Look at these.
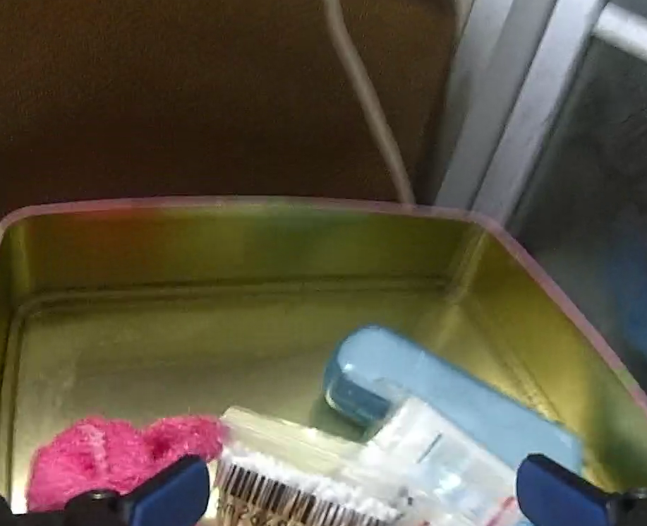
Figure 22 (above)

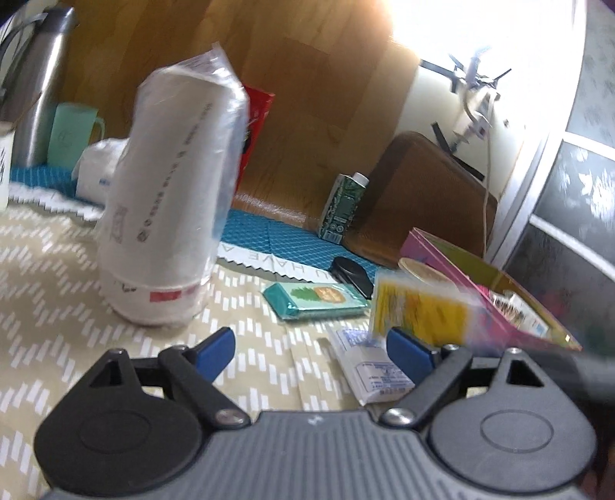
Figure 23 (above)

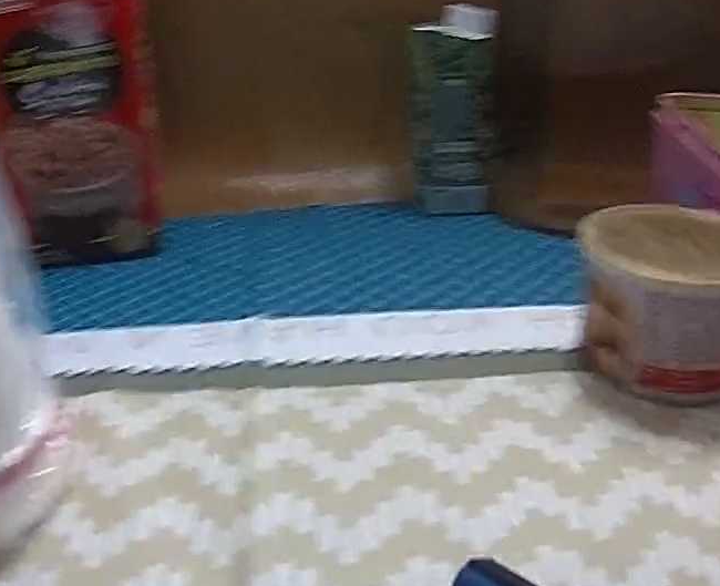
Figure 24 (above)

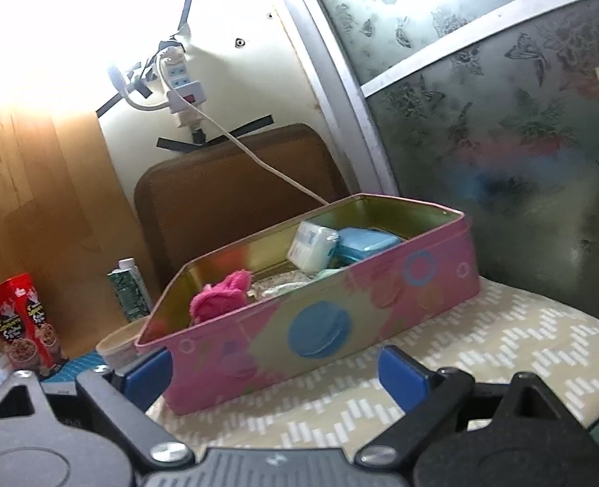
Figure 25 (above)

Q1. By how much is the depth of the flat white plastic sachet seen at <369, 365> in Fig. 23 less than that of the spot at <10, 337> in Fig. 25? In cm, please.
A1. 25.5

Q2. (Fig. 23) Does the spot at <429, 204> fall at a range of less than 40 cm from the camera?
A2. No

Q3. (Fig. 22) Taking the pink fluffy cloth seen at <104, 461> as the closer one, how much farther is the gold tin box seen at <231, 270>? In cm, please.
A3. 16.2

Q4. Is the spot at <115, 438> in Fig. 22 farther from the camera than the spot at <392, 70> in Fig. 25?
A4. No

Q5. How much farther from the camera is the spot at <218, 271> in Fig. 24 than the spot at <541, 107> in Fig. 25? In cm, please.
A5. 15.6

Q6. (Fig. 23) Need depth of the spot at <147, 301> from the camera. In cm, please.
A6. 15.5

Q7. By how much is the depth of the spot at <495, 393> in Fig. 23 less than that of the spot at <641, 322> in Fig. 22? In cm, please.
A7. 28.9

